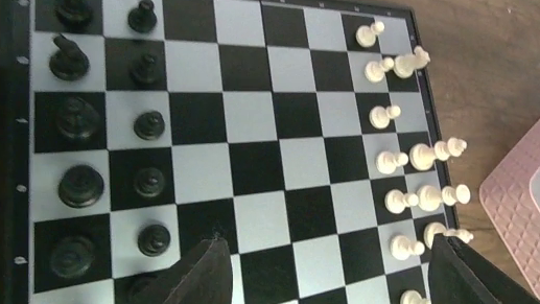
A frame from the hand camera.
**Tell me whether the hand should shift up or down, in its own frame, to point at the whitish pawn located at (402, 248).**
down

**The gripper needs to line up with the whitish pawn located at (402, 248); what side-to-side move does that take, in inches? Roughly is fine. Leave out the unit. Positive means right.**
2

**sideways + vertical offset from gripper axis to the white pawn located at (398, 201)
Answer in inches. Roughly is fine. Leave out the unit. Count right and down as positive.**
(2, 4)

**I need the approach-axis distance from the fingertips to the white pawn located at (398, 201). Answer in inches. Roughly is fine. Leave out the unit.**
6

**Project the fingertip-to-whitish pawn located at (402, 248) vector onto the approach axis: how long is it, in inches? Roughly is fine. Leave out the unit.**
5

